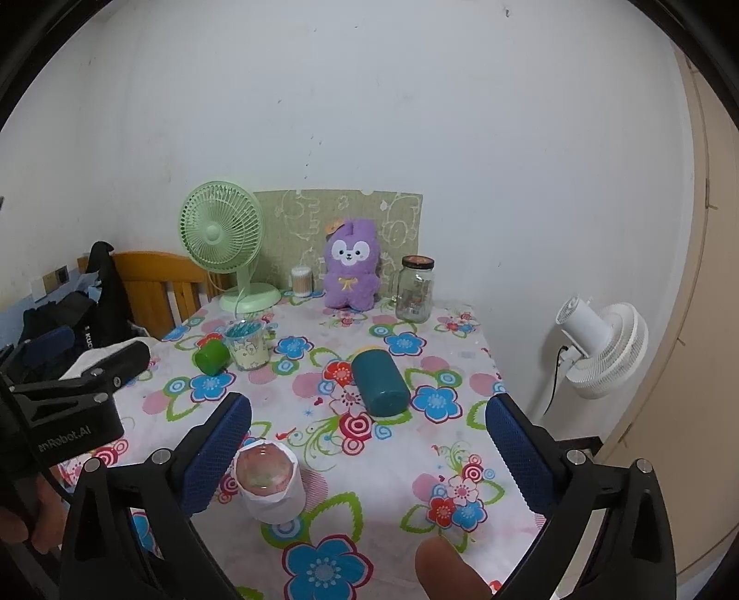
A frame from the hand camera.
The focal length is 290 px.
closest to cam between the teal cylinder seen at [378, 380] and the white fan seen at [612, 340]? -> The teal cylinder
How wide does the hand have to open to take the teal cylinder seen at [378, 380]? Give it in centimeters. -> 6.2 centimeters
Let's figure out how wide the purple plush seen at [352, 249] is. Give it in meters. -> 0.122 meters
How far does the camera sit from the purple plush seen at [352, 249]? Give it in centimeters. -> 66.4 centimeters
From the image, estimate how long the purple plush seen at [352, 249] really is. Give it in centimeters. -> 22.1 centimeters
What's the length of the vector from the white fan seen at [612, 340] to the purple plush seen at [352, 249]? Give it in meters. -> 0.712 meters
